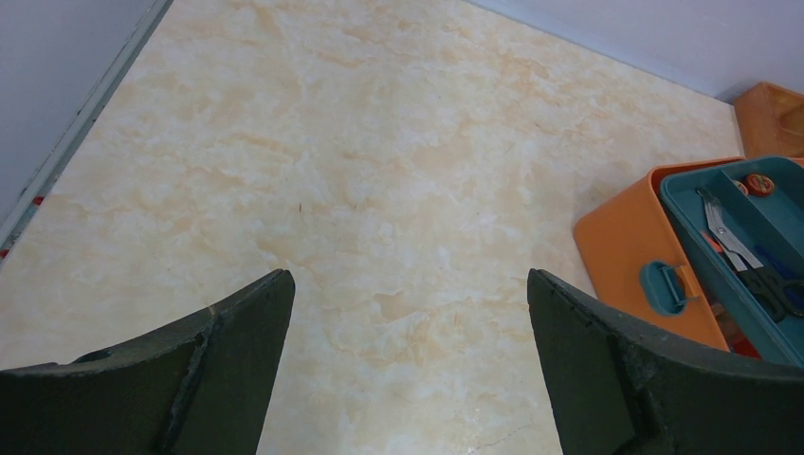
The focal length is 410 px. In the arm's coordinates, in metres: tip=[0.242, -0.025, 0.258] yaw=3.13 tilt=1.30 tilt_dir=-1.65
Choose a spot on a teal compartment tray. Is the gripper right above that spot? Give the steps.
Teal compartment tray: pixel (763, 220)
Spot straight below the gripper: (342, 359)
Gap right in the picture ≈ 0.342 m
Gap up in the picture ≈ 0.108 m
Picture right, in the arm's axes = (cos(yaw), sin(yaw)) = (cos(3.13), sin(3.13)) = (-1.000, 0.012)
Picture up, in the arm's axes = (-sin(yaw), cos(yaw)) = (-0.012, -1.000)
Move = gap right · picture right + gap up · picture up = 0.342 · (-1.000, 0.012) + 0.108 · (-0.012, -1.000) = (-0.343, -0.104) m
Goal = tip + move = (0.242, -0.025) + (-0.343, -0.104) = (-0.101, -0.129) m
Length of the move = √((-0.343)² + (-0.104)²) = 0.358 m
Lined up (within 0.02 m)? 0.358 ≥ 0.02, so no
